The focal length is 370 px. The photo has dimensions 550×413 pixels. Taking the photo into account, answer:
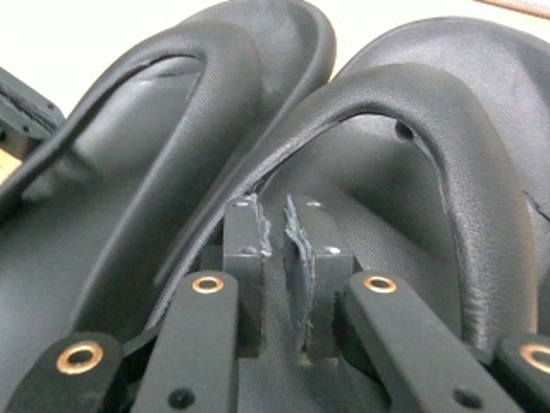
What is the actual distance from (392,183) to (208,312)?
0.334ft

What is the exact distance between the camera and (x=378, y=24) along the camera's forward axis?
20.3 centimetres

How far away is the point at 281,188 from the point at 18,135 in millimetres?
119

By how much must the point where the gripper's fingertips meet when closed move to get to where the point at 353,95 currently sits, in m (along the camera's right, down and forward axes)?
(0.023, -0.038, -0.004)

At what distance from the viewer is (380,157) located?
0.155 m

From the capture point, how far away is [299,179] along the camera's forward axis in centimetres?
16.4

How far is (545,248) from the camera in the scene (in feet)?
0.419

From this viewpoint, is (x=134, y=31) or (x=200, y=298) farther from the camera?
(x=134, y=31)

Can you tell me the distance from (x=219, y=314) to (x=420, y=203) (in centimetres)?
9.4

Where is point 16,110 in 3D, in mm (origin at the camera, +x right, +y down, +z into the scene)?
(-117, -43, 159)

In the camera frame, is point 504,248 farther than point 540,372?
Yes

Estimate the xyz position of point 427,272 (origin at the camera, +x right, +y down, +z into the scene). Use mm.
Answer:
(47, 21, 120)

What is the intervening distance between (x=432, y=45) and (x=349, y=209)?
0.313ft

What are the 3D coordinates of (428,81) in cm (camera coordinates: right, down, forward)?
(3.8, -3.1, 9.7)

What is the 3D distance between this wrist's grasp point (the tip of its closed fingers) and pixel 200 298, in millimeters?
48

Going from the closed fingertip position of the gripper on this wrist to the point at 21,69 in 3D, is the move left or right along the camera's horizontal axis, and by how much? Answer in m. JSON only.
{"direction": "left", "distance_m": 0.190}

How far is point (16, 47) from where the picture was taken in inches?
11.04

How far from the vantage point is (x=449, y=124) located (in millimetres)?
90

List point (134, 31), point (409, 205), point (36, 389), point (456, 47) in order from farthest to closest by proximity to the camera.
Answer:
1. point (134, 31)
2. point (456, 47)
3. point (409, 205)
4. point (36, 389)

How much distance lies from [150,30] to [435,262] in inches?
9.05

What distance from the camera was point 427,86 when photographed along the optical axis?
96 mm

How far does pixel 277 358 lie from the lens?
0.123m

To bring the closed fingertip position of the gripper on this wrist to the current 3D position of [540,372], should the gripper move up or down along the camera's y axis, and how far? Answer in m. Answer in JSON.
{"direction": "down", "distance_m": 0.017}

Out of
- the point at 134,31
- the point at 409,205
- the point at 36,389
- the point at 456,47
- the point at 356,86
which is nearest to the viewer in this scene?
the point at 36,389

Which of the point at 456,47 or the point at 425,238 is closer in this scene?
the point at 425,238

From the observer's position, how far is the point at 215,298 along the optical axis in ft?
0.222
